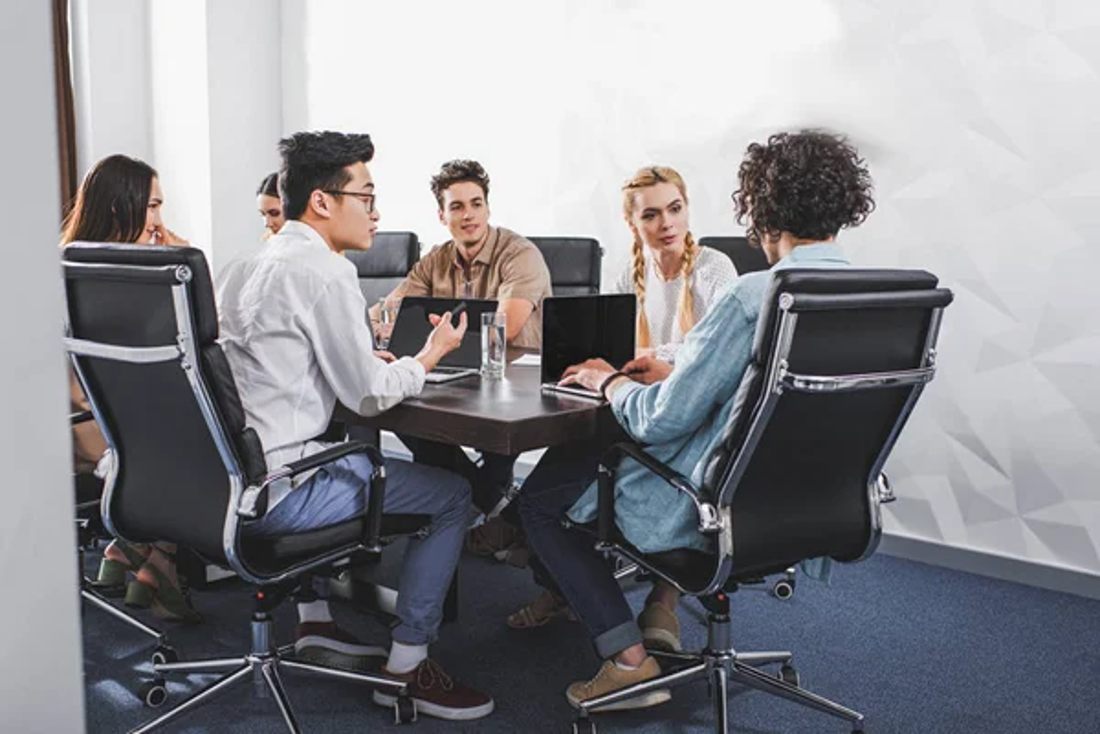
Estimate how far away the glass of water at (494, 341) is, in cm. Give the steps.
Endpoints: (494, 311), (493, 380)
True size ≈ 19.4 cm
Apparent size = √((494 − 493)² + (380 − 311)²) = 69 px
Focal length ≈ 1020 px
Distance from the camera = focal length × true size ÷ apparent size = 1020 × 19.4 ÷ 69 = 286.8 cm
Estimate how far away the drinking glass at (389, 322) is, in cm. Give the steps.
Endpoints: (394, 298), (381, 348)
True size ≈ 18.6 cm
Apparent size = √((394 − 381)² + (348 − 298)²) = 52 px
Distance from the camera = focal length × true size ÷ apparent size = 1020 × 18.6 ÷ 52 = 364.8 cm
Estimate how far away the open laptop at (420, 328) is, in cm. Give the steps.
Endpoints: (388, 348), (497, 302)
True size ≈ 34.6 cm
Apparent size = √((497 − 388)² + (348 − 302)²) = 118 px
Distance from the camera = focal length × true size ÷ apparent size = 1020 × 34.6 ÷ 118 = 299.1 cm
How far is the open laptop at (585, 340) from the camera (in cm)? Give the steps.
Endpoints: (541, 340), (635, 340)
True size ≈ 24.4 cm
Apparent size = 635 − 541 = 94 px
Distance from the camera = focal length × true size ÷ apparent size = 1020 × 24.4 ÷ 94 = 264.8 cm
